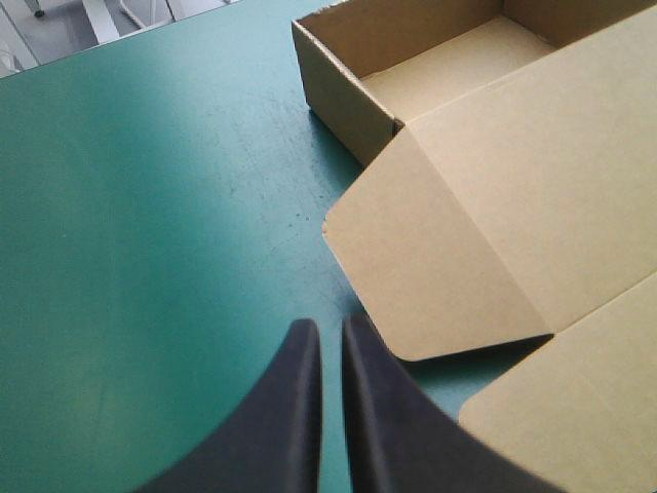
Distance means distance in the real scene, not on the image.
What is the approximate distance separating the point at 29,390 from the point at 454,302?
32.6cm

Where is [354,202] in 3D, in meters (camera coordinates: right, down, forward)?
(0.022, -0.013, 0.365)

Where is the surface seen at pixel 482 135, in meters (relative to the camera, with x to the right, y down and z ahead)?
(0.107, -0.058, 0.342)

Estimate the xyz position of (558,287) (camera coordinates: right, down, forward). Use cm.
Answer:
(14.2, 4.0, 30.9)

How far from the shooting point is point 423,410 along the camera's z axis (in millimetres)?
78

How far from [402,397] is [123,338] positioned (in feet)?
1.245

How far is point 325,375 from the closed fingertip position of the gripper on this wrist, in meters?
0.263

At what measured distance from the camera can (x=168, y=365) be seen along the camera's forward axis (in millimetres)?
391

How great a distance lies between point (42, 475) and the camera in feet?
1.155

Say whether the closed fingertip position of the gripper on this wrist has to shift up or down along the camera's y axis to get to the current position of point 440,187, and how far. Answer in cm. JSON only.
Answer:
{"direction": "up", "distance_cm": 5.4}

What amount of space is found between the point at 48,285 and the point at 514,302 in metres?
0.390

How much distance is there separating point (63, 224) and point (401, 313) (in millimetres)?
355

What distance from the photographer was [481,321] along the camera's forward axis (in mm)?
316

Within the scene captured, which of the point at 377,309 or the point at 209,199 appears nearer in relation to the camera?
the point at 377,309

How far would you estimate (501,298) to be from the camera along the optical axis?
311 mm

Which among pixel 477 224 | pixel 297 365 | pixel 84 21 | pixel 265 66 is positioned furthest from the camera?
pixel 84 21

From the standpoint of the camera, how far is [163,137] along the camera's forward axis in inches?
22.41

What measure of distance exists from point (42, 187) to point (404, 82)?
406 millimetres

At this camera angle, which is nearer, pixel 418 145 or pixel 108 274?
pixel 418 145

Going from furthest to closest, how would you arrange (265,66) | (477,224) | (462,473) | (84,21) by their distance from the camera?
1. (84,21)
2. (265,66)
3. (477,224)
4. (462,473)

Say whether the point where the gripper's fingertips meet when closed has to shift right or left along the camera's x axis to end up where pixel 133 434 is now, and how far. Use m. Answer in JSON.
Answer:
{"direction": "left", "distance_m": 0.135}

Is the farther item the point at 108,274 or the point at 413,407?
the point at 108,274

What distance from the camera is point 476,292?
1.042ft

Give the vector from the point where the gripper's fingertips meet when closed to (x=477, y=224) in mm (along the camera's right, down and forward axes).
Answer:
(96, -30, 202)

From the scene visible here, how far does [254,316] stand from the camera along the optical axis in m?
0.408

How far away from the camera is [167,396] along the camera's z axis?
375 millimetres

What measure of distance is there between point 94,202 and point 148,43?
0.289m
